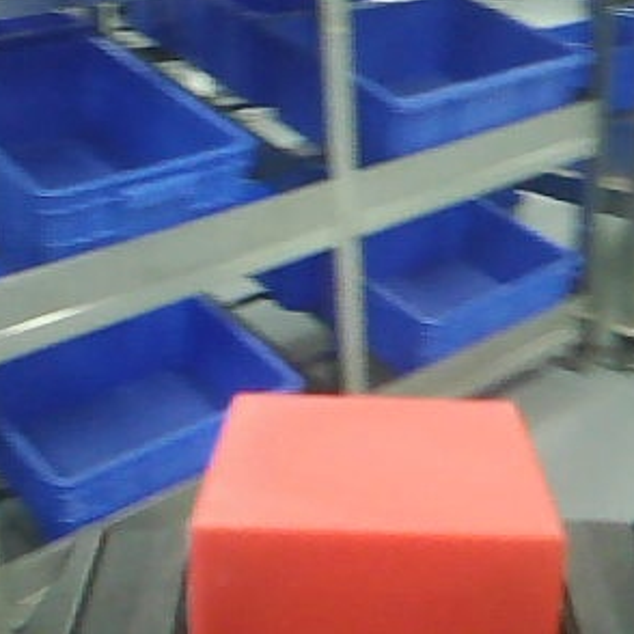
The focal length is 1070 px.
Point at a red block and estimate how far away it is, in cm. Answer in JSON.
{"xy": [374, 615], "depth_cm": 9.3}
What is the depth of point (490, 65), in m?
2.157
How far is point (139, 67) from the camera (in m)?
1.689
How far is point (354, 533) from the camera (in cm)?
9.1
